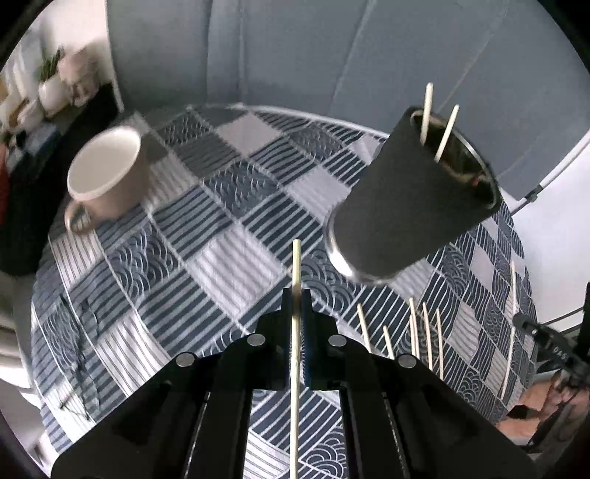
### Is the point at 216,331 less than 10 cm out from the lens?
No.

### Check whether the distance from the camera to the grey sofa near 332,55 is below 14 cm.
No.

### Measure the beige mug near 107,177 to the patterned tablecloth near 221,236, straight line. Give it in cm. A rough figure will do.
16 cm.

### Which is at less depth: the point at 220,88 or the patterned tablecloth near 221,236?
The patterned tablecloth near 221,236.

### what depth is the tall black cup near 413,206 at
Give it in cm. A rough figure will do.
14 cm.

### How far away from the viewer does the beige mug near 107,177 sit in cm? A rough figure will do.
19 cm.

